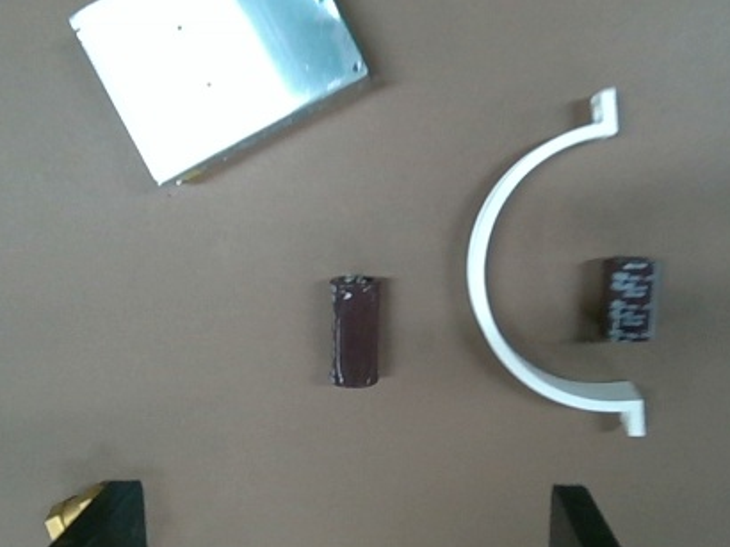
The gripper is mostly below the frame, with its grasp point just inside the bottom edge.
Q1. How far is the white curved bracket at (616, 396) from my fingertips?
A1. 28 cm

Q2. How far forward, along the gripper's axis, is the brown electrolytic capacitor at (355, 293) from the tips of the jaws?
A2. 23 cm

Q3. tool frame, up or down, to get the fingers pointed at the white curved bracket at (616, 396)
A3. down

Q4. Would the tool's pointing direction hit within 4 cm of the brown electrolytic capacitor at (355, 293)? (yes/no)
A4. yes

